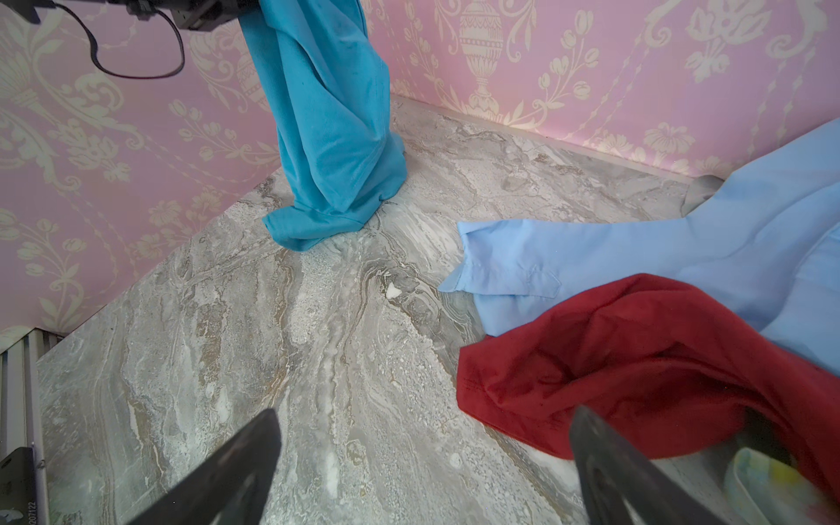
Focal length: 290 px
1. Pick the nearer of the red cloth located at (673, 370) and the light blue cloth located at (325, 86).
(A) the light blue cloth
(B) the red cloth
(B) the red cloth
